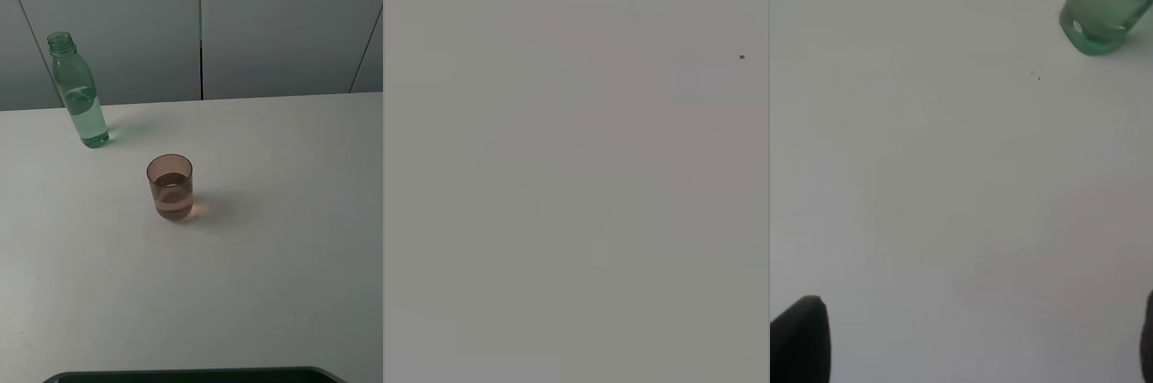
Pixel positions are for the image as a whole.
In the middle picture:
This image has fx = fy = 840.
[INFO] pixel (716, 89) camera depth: 52.3cm
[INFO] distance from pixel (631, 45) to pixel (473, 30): 10.5cm
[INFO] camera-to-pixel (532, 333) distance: 40.6cm
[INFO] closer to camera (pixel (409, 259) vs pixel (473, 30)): pixel (409, 259)
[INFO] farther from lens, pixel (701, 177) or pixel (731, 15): pixel (731, 15)
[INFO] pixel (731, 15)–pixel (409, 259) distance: 27.5cm
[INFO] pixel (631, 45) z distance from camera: 55.3cm
